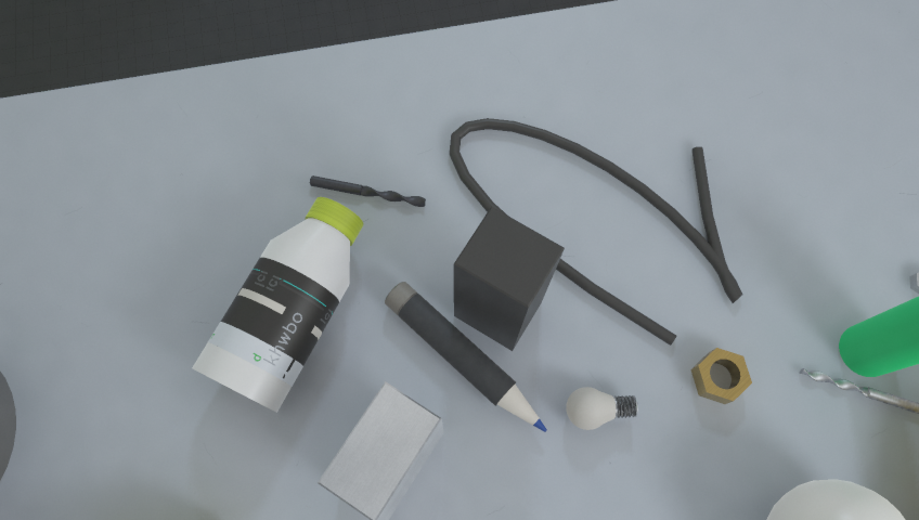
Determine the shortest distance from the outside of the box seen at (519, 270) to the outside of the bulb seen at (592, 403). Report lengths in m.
0.039
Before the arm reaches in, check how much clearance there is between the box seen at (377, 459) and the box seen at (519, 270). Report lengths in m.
0.057
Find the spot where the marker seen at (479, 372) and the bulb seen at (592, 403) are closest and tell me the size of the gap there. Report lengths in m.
0.013
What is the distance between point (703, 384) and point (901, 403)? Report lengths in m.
0.110
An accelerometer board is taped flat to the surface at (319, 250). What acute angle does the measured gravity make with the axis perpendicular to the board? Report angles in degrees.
34
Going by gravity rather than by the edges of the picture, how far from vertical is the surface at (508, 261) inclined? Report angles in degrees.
90
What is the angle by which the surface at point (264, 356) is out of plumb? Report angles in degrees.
61
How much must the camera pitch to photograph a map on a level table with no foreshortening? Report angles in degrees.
19
